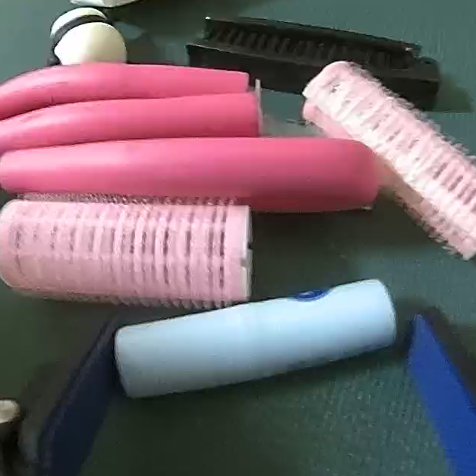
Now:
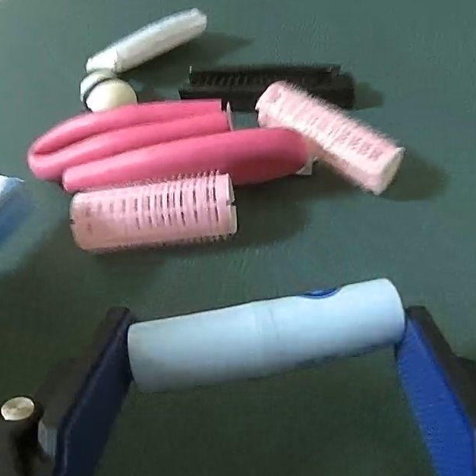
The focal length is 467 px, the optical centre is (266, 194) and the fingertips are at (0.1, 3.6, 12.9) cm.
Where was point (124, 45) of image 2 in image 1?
out of view
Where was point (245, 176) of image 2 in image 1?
[275, 205]
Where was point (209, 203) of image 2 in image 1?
[211, 259]
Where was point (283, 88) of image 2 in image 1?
[348, 73]
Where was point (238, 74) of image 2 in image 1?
[275, 34]
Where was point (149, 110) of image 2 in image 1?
[141, 75]
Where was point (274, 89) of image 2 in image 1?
[334, 71]
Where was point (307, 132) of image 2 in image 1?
[380, 150]
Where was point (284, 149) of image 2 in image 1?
[345, 175]
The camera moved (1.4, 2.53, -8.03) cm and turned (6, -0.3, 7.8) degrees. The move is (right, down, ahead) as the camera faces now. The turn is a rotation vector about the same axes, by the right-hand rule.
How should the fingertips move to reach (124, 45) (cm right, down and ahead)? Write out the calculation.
Same point in image 1: out of view, so can't triangulate
Depth ≈ 28.6 cm
Right of the camera ≈ -9.3 cm
Down from the camera ≈ -9.8 cm
Offset = (right, down, depth) - fingertips = (-9.3, -9.8, 28.6) - (0.1, 3.6, 12.9) = (-9.4, -13.4, 15.7) cm
Between the fingers? no
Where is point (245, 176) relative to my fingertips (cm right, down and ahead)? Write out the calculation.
Same point in image 1: (275, 205)
Lens distortion: small
Corrected for the turn = (275, 205) rotated by (-6, 0.3, -7.8) degrees = (282, 253)
Disparity in y = 253 - 176 = 77 px
Pixels from centre = 253 - 194 = 59 px
Depth = (focal length × move down - pixels from centre × move ahead) / disparity = (467 × 2.53 - 59 × (-8.03)) / 77 = (1181.51 - (-473.77)) / 77 = 1655.28 / 77 = 21.5 cm
Right of the camera = (x - centre x) × depth / focal length = (245 - 266) × 21.5 / 467 = -1.0 cm
Down from the camera = (y - centre y) × depth / focal length = (176 - 194) × 21.5 / 467 = -0.8 cm
Offset = (right, down, depth) - fingertips = (-1.0, -0.8, 21.5) - (0.1, 3.6, 12.9) = (-1.1, -4.4, 8.6) cm
Between the fingers? no
